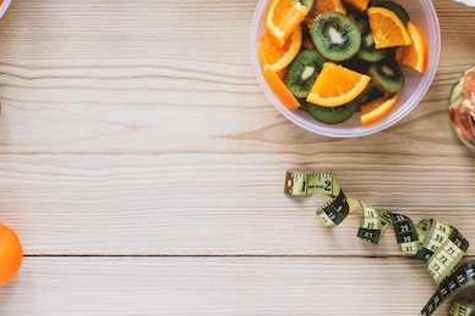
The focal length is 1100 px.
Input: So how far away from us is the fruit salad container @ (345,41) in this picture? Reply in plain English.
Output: Maybe 96.5 cm.
